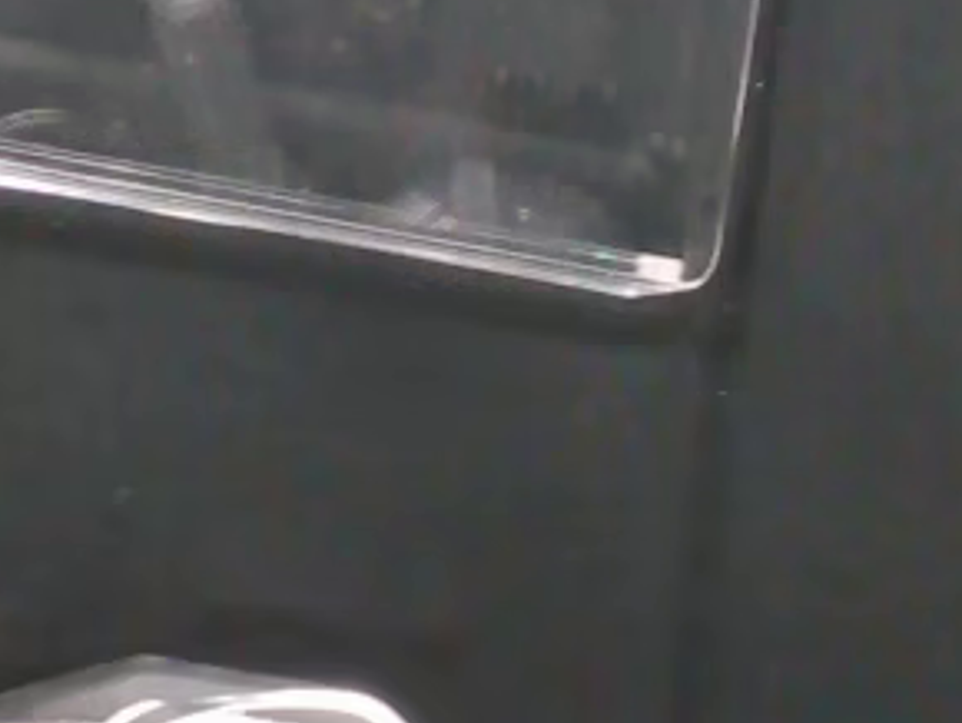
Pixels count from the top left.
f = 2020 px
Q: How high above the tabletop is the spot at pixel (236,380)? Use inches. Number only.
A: 0.0
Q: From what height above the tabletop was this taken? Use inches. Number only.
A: 12.3
